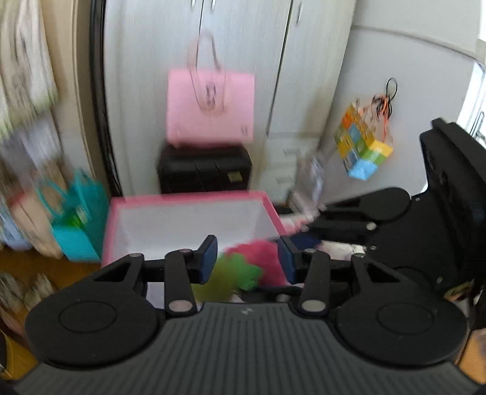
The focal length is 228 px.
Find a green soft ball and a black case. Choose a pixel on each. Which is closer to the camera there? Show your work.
Green soft ball: at (212, 287), depth: about 16.6 cm
Black case: at (205, 169), depth: about 78.9 cm
Depths: 16.6 < 78.9
Closer to the camera: green soft ball
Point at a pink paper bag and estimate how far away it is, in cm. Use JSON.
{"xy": [210, 109], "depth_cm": 76.6}
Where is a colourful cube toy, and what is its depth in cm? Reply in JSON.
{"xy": [362, 146], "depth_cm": 77.7}
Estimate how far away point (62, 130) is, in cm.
77.0
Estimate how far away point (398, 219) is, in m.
0.138
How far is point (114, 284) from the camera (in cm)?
6.3
